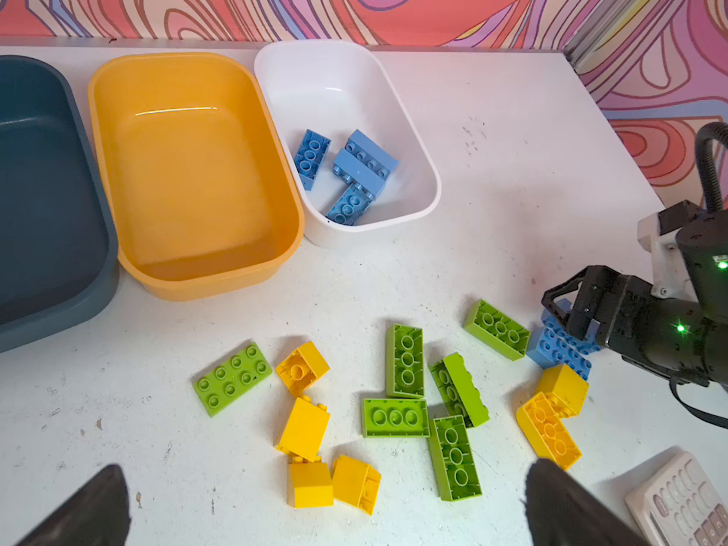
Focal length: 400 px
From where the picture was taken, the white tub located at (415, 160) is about forty-six centimetres away.
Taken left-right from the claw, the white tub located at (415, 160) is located eleven centimetres right.
